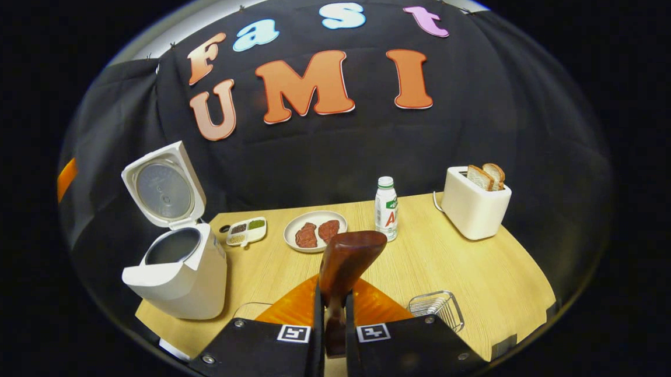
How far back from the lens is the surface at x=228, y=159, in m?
0.770 m

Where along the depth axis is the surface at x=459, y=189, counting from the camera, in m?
0.443 m

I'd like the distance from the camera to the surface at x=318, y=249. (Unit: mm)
481 mm

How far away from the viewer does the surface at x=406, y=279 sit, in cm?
34.9 cm

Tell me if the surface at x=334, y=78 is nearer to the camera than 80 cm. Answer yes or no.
yes

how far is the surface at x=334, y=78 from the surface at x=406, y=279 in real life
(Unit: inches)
29.4 in

